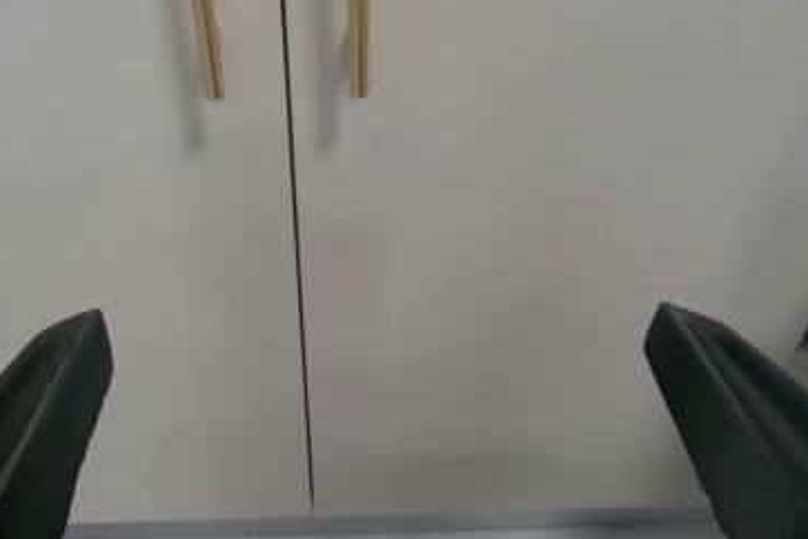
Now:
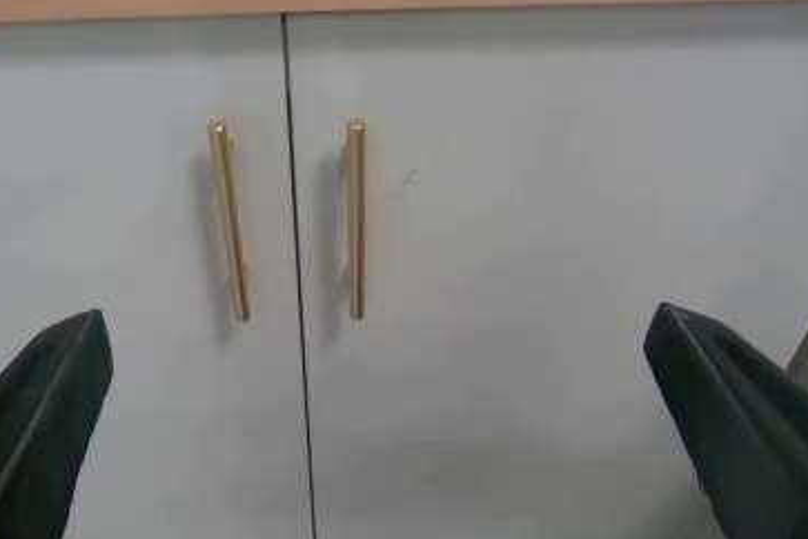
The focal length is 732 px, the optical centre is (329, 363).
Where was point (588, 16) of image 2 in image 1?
out of view
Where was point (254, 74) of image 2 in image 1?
out of view
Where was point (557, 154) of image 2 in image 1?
out of view
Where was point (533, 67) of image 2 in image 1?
out of view
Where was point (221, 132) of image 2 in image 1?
out of view
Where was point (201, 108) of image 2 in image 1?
out of view
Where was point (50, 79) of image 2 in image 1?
out of view
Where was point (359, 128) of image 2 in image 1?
out of view
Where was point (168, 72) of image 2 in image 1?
out of view
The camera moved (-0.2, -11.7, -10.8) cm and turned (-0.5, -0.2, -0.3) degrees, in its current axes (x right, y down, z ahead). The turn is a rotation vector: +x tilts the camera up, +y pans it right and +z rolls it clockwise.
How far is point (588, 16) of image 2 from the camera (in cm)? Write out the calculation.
In image 1: out of view, so can't triangulate
Depth ≈ 42.0 cm
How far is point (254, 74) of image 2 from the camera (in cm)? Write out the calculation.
In image 1: out of view, so can't triangulate
Depth ≈ 44.0 cm
